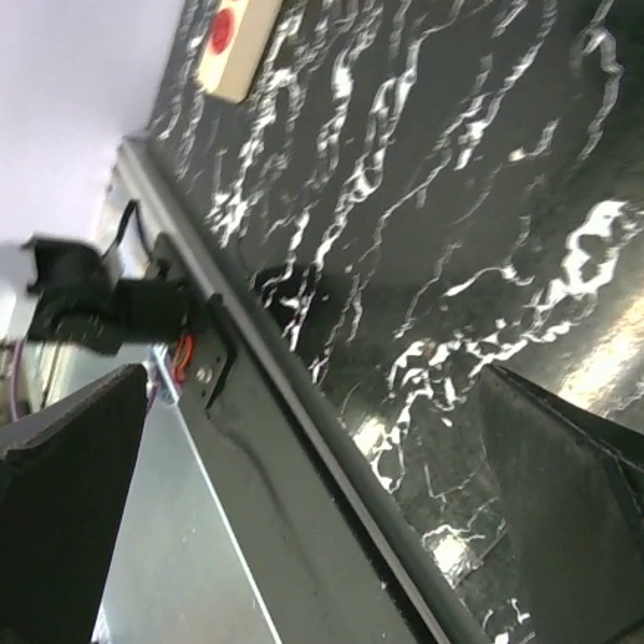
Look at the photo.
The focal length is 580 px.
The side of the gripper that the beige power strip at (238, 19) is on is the left.
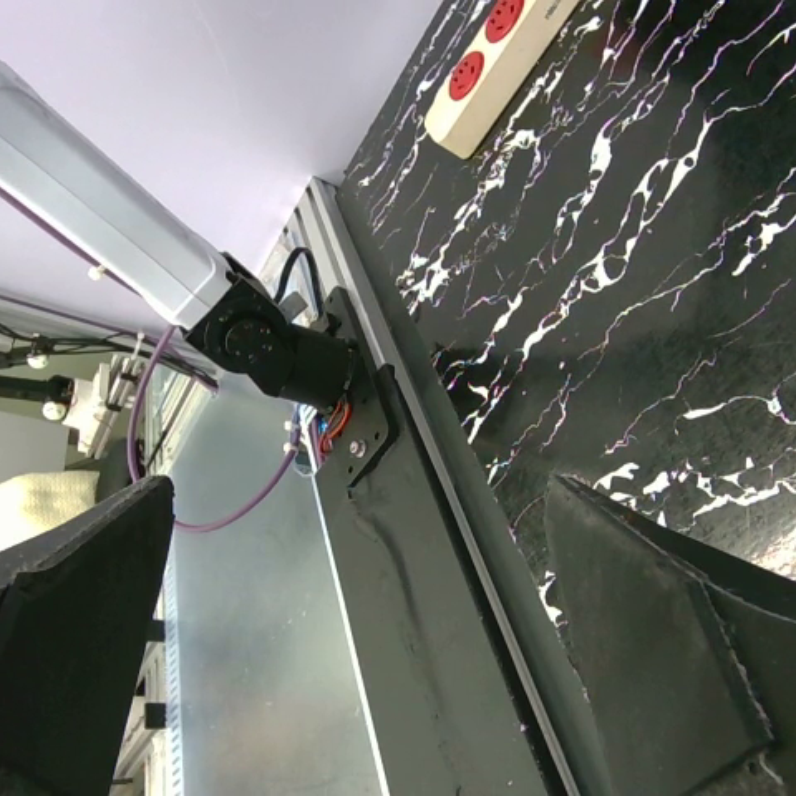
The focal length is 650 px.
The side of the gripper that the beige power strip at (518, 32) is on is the right.
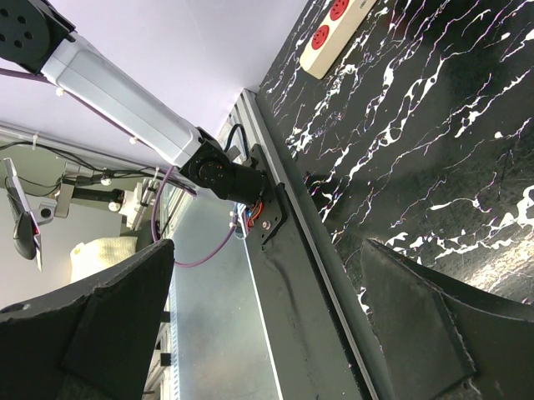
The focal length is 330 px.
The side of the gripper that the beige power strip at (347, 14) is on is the right.
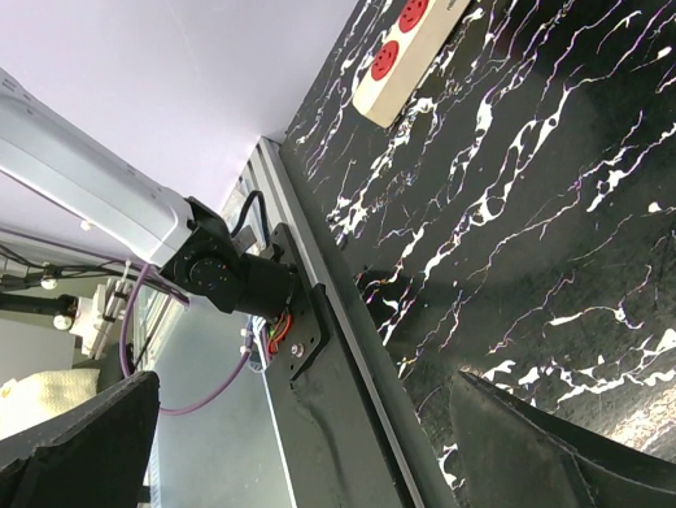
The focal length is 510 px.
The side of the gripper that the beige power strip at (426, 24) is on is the right.
